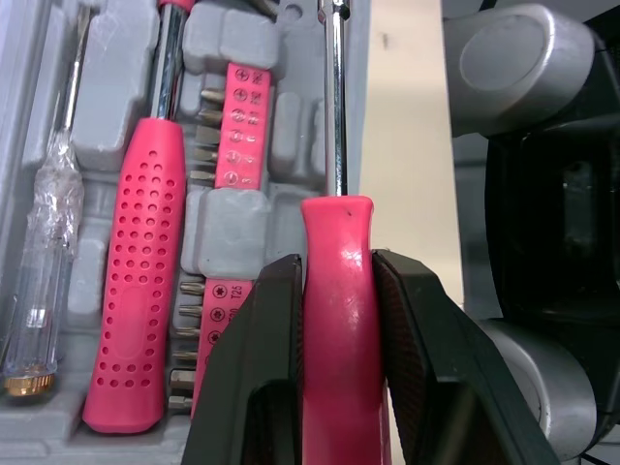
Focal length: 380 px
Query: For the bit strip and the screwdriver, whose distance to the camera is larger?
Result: bit strip
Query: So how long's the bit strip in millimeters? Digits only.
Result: 45
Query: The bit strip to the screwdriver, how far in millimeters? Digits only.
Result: 67
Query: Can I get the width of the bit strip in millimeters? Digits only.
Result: 16
